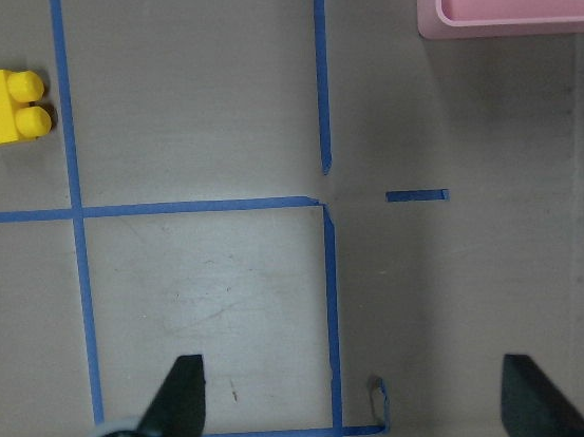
The fingertips would draw level with the yellow block seen at (6, 116) after a forward move of 28 centimetres.
Horizontally, the yellow block seen at (6, 116) is offset from the gripper to the left.
